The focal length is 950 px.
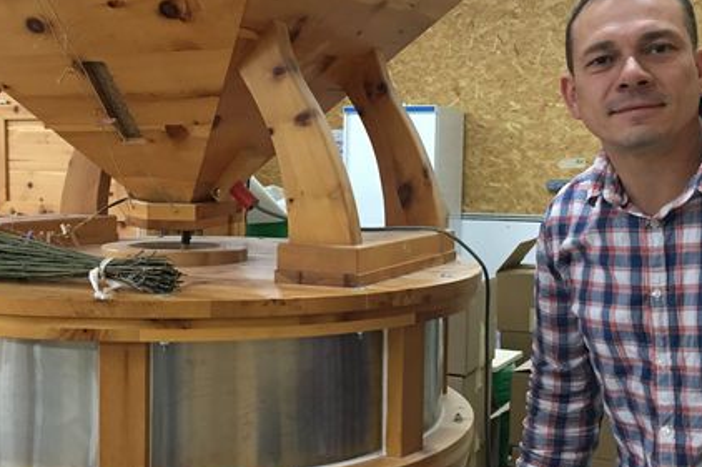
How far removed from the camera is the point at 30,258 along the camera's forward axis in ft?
5.49

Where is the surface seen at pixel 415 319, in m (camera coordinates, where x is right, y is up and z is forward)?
(0.12, -0.16, 1.77)

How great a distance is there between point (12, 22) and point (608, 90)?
1062mm

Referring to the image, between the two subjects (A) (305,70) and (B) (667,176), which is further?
(A) (305,70)

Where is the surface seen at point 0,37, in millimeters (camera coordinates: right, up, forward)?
(-661, 370, 1781)

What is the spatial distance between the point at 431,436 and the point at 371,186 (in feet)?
14.9

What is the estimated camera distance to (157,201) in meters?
2.08

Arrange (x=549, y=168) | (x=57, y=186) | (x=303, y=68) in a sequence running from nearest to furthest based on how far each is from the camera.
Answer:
(x=303, y=68) → (x=57, y=186) → (x=549, y=168)

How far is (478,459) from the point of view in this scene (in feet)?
12.0

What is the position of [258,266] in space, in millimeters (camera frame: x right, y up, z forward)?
(-198, -71, 2021)

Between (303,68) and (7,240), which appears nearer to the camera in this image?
(7,240)

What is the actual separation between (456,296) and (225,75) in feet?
2.02

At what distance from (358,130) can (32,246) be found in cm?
485

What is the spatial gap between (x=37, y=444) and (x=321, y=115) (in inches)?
30.8

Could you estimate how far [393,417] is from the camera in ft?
5.85

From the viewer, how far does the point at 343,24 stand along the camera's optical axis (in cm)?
204

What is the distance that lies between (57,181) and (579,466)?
8.10 ft

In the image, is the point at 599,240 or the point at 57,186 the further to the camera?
the point at 57,186

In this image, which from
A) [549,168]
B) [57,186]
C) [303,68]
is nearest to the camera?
[303,68]

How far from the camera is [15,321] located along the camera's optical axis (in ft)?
5.06

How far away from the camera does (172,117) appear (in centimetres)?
186

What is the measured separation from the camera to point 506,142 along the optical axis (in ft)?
22.1

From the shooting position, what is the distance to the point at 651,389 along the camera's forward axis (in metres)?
1.53
